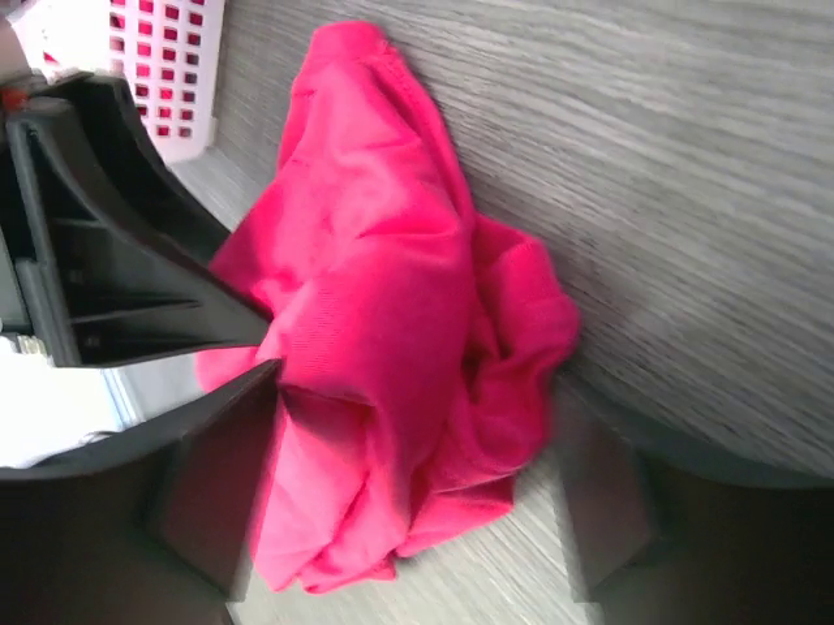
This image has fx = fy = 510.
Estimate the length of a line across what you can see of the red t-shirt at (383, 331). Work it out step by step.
Actual size ≈ 19.0 cm
Endpoints: (302, 64), (447, 541)
Apparent size = √((447 − 302)² + (541 − 64)²) = 499 px
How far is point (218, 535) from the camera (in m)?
0.110
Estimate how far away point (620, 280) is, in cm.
13.5
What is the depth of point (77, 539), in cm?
6.5
